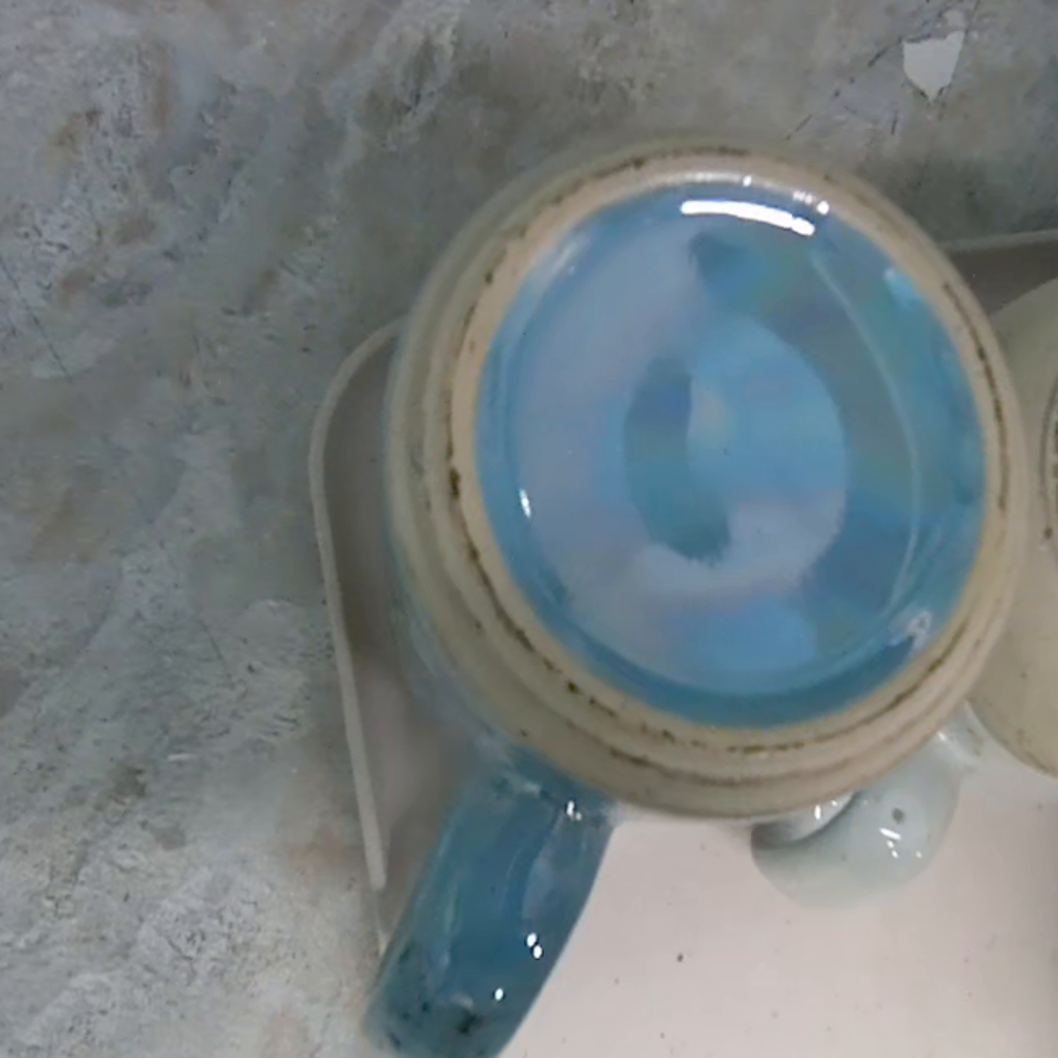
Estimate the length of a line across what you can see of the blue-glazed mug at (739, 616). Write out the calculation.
Physical size ≈ 7.3 cm
Endpoints: (401, 605), (1000, 625)
Apparent size = √((1000 − 401)² + (625 − 605)²) = 599 px
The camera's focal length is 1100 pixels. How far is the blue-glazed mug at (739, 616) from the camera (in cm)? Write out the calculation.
Depth = focal length × physical size / apparent size = 1100 × 7.3 / 599 = 13.4 cm
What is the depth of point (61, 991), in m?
0.21
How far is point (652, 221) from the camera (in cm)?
13.5
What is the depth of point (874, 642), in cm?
13.3
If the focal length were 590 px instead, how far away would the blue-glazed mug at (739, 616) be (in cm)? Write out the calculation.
Depth = focal length × physical size / apparent size = 590 × 7.3 / 599 = 7.2 cm
